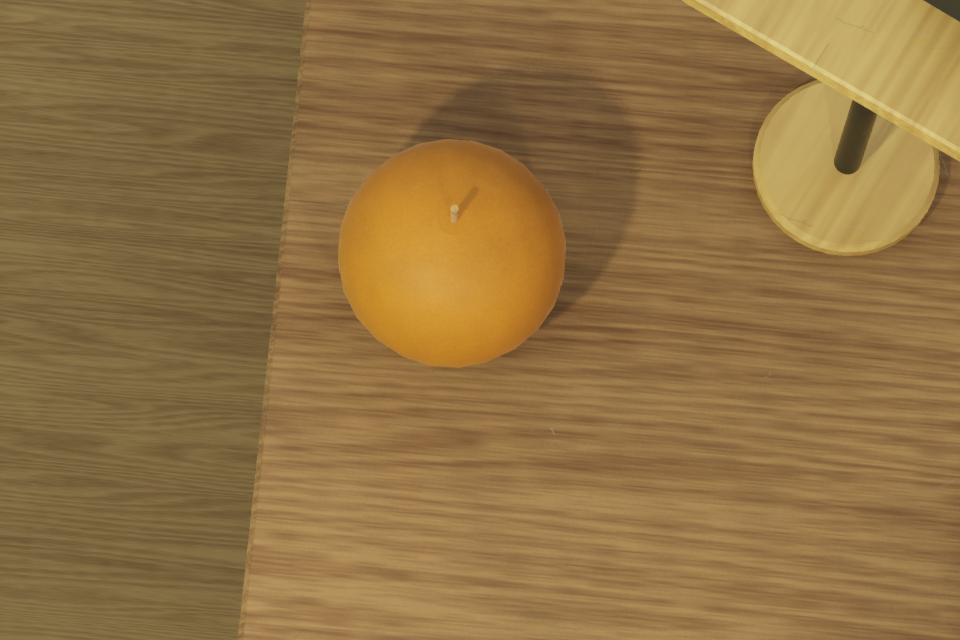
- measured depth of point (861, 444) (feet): 4.5
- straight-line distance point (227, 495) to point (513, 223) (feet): 2.4
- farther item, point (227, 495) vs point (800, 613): point (227, 495)
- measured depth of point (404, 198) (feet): 4.3
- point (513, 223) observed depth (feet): 4.3
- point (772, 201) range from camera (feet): 4.5
